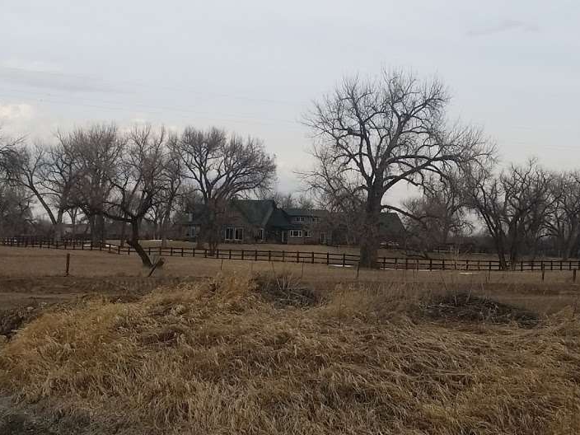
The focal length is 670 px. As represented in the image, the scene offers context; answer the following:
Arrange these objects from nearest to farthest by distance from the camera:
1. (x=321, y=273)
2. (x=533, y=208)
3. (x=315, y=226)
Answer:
(x=321, y=273), (x=315, y=226), (x=533, y=208)

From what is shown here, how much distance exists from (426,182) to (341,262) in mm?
9681

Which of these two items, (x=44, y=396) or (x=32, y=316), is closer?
(x=44, y=396)

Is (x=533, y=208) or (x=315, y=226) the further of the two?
(x=533, y=208)

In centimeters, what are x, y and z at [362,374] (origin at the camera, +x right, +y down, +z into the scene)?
(93, 200, 853)

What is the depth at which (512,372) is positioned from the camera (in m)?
8.42

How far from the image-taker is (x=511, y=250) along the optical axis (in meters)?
60.6

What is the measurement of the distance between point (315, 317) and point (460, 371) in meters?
2.76

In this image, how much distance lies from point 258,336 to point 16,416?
3.43m

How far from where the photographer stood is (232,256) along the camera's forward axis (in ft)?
177

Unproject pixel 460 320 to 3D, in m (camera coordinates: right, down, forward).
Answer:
(2.93, 1.76, 11.41)

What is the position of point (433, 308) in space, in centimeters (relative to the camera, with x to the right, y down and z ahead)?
(254, 161, 1175)

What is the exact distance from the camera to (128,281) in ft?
72.9

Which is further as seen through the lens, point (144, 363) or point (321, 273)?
point (321, 273)

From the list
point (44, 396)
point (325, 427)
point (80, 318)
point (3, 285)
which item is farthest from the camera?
point (3, 285)

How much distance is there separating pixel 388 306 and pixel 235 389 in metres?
3.63

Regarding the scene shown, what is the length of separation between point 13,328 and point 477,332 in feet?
27.0

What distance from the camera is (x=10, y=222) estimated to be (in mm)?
50595

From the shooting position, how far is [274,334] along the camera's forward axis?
9.71m

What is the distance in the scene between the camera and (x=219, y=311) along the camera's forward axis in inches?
440

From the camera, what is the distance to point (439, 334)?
979 centimetres

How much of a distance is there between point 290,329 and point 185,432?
2.50 m

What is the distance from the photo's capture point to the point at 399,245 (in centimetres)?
4613
